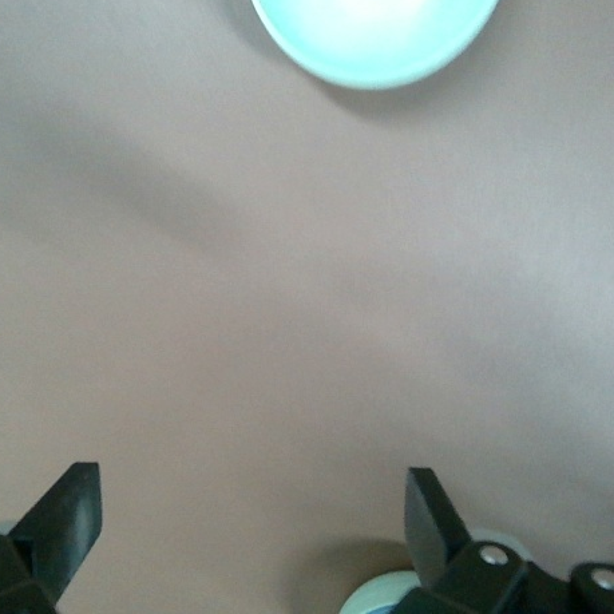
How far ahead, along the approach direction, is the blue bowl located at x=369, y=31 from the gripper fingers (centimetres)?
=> Still 15.9 cm.
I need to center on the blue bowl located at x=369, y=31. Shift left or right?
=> Right, no doubt.
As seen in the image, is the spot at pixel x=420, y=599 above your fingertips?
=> No.
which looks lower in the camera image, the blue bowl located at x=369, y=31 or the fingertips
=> In the camera image, the fingertips appear lower than the blue bowl located at x=369, y=31.
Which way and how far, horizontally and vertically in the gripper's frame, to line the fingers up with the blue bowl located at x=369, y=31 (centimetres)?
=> It's 5.9 cm to the right and 20.7 cm up in the gripper's frame.
